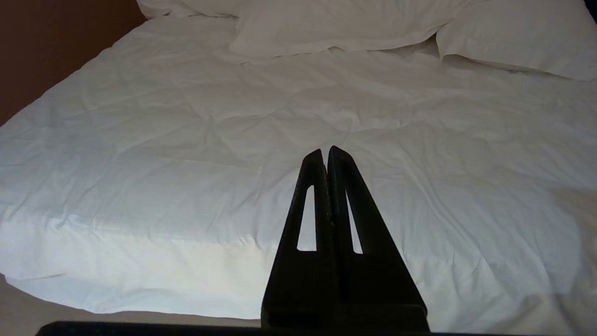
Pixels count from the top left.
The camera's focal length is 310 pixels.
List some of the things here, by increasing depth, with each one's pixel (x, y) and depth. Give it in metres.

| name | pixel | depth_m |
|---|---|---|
| white bed comforter | [160, 175] | 0.558 |
| white pillow | [559, 37] | 0.755 |
| white pillow | [266, 28] | 0.896 |

